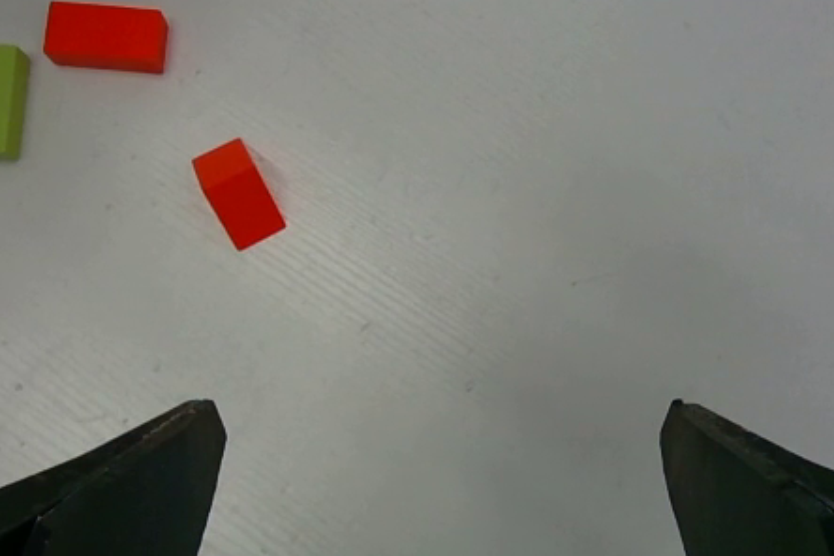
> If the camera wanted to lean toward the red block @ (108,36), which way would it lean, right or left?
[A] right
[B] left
[B] left
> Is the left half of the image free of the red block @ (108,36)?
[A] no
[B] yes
[A] no
